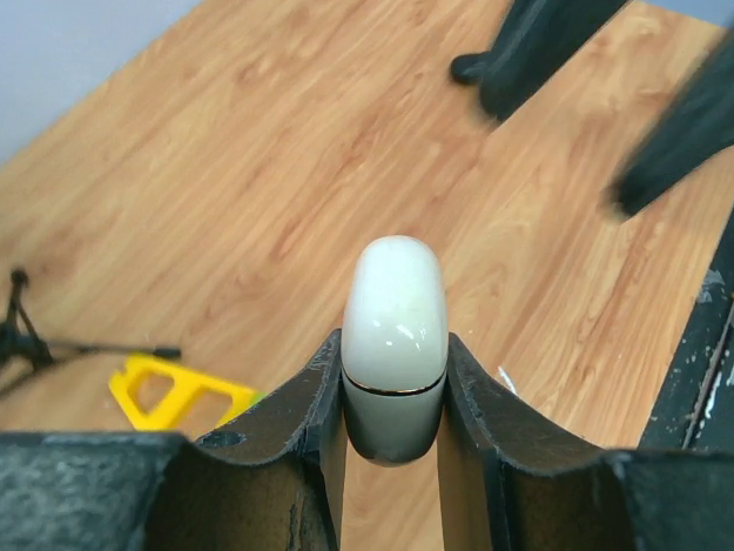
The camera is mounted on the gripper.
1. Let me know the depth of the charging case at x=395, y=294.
The range from the camera to the charging case at x=395, y=294 is 0.10 metres.
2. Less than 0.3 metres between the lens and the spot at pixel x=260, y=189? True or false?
false
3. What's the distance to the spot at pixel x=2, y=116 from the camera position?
Along the camera's viewing axis, the spot at pixel x=2, y=116 is 0.57 metres out.
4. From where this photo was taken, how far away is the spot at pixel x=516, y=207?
In this image, the depth of the spot at pixel x=516, y=207 is roughly 0.50 metres.
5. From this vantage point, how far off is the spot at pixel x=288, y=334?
From the lens, the spot at pixel x=288, y=334 is about 0.46 metres away.
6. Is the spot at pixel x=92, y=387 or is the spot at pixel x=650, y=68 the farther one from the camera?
Between the spot at pixel x=92, y=387 and the spot at pixel x=650, y=68, the one lying at greater depth is the spot at pixel x=650, y=68.
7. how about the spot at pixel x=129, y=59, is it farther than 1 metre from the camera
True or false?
false
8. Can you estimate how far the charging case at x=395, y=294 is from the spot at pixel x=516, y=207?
The segment joining the spot at pixel x=516, y=207 and the charging case at x=395, y=294 has a length of 0.43 metres.
